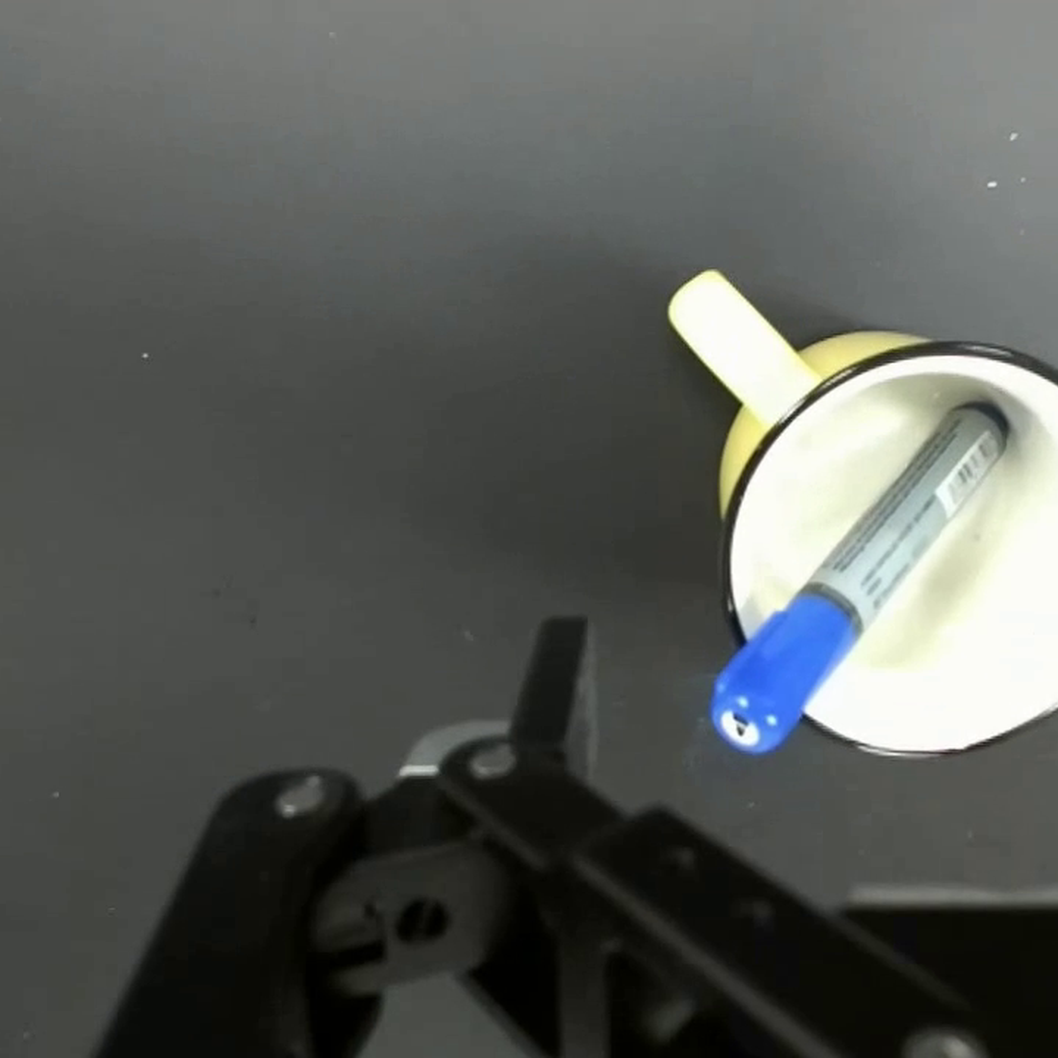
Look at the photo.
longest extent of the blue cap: 4.0 cm
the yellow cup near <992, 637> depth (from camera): 27.0 cm
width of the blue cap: 1.8 cm
